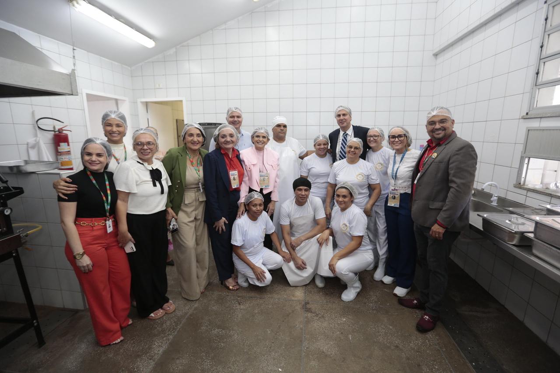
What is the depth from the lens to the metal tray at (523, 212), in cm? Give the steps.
Edges: (507, 210), (546, 210)
Real span across the view ≈ 29.8 cm
Span in the image = 546 - 507 = 39 px
Focal length ≈ 260 px
Distance = focal length · real span / span in the image = 260 · 29.8 / 39 = 198.7 cm
